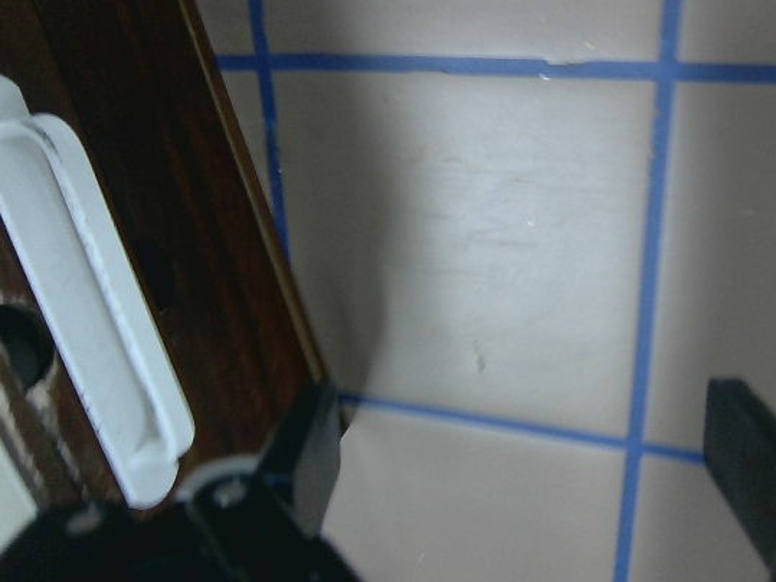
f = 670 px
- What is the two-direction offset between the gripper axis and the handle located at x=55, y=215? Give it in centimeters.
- 18.7 centimetres left, then 2.1 centimetres up
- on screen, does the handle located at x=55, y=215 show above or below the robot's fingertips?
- above
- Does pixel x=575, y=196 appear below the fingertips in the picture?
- no
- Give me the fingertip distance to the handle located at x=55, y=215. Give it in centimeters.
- 22.5 centimetres
